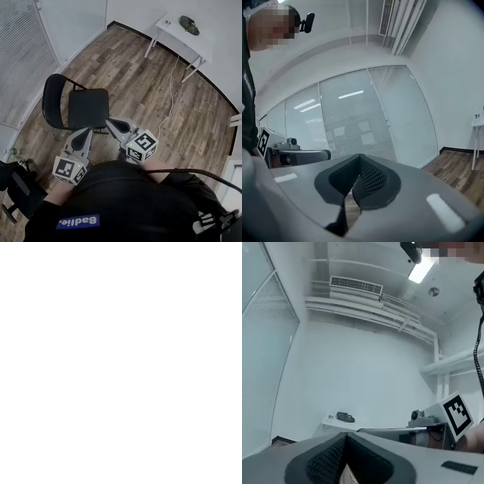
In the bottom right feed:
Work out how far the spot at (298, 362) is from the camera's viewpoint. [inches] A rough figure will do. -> The spot at (298, 362) sits about 74 in away.
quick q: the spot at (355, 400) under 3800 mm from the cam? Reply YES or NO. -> YES
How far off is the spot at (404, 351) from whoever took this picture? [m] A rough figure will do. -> The depth is 2.50 m.
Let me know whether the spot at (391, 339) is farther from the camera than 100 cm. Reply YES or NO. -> YES
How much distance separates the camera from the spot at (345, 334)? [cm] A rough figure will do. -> Approximately 231 cm.
